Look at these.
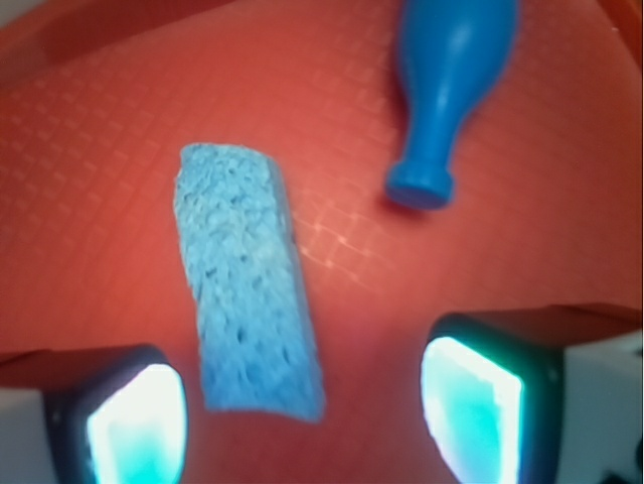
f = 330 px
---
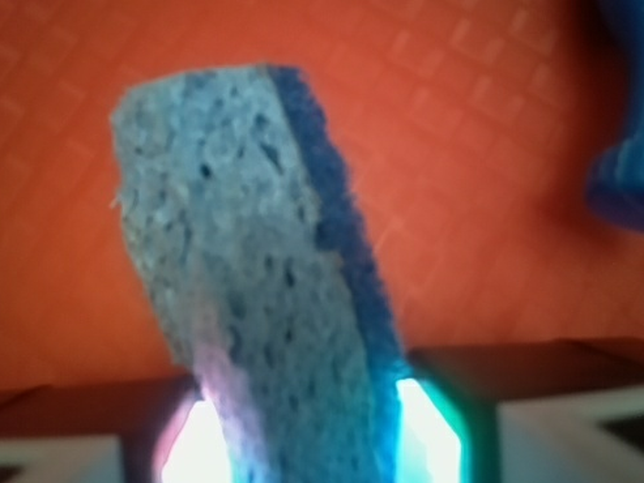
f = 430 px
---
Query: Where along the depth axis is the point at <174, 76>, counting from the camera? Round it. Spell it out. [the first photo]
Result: eleven centimetres
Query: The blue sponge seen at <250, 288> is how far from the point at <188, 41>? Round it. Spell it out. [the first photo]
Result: nine centimetres
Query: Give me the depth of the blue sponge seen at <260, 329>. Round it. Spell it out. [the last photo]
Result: six centimetres
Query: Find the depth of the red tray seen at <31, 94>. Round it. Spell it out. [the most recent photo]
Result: seven centimetres
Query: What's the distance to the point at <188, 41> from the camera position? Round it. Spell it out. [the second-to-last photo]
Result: eleven centimetres
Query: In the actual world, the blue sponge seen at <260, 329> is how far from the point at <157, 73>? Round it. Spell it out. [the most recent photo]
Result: five centimetres
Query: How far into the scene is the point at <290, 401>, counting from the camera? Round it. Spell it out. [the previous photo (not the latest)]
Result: seven centimetres
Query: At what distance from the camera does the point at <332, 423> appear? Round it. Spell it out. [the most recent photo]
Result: six centimetres
